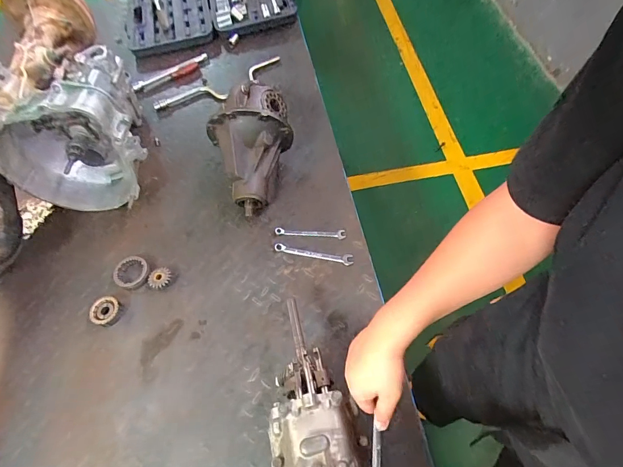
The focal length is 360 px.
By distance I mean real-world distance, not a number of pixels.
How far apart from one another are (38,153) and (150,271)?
385mm

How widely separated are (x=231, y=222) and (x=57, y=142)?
0.440m

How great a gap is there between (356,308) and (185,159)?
586 millimetres

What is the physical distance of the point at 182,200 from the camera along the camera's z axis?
871 mm

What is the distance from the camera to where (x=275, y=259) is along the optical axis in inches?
30.46

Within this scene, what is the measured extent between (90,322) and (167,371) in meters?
0.198

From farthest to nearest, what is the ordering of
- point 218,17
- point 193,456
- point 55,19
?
point 218,17, point 55,19, point 193,456

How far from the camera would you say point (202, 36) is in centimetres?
120.9

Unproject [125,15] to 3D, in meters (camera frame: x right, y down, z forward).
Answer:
(-0.676, -0.794, 1.294)

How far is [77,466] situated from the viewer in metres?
0.611

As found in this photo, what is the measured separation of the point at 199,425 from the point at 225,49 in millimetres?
1099

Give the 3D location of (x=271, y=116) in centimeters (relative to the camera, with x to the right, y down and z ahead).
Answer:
(-8.5, -25.1, 76.4)

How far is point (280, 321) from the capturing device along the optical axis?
70.6 cm

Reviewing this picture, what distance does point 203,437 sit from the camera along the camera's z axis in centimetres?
61.8

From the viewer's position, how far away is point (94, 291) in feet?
2.463

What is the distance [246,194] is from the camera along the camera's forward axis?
0.775m

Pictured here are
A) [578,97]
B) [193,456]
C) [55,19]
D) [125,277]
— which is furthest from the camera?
[55,19]

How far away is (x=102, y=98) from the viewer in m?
0.691

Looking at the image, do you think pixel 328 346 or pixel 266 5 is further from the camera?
pixel 266 5

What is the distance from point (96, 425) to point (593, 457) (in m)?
0.724

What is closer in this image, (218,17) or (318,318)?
(318,318)

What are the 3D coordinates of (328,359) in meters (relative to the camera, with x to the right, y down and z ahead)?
(0.032, 0.234, 0.659)

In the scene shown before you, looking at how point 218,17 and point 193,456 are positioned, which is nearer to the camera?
point 193,456
